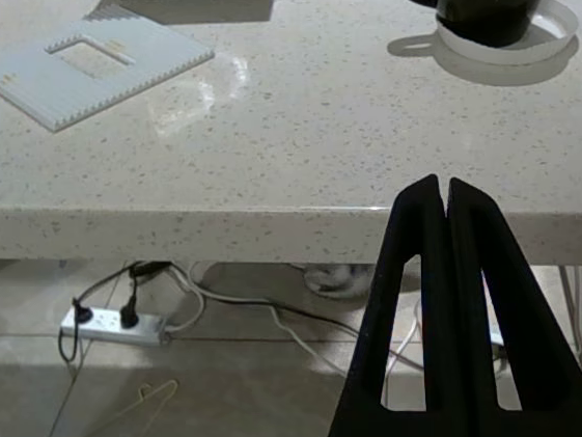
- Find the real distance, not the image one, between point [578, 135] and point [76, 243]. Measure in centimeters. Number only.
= 30.7
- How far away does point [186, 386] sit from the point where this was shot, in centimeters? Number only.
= 126.3
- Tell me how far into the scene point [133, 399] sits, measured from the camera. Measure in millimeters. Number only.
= 1255
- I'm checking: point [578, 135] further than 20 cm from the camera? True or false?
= True.
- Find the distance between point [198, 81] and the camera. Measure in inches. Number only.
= 19.6
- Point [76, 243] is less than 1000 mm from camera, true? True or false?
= True.
